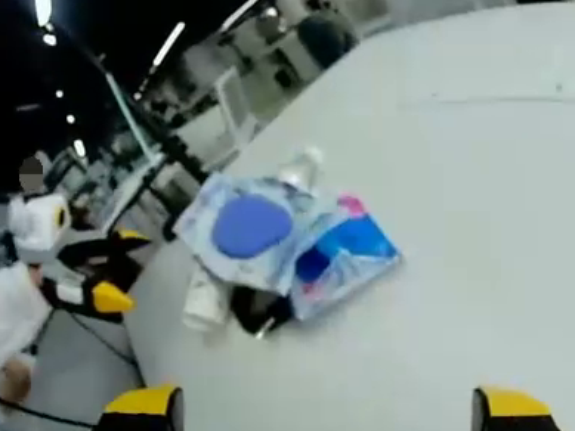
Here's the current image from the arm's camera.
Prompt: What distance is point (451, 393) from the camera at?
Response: Point (451, 393) sits about 0.154 metres away.

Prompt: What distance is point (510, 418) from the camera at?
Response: Point (510, 418) sits about 0.057 metres away.

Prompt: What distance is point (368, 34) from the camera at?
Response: Point (368, 34) sits about 2.392 metres away.

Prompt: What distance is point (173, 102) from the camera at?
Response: Point (173, 102) sits about 4.570 metres away.

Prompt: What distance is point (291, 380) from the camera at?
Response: Point (291, 380) sits about 0.238 metres away.

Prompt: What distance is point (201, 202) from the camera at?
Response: Point (201, 202) sits about 0.396 metres away.

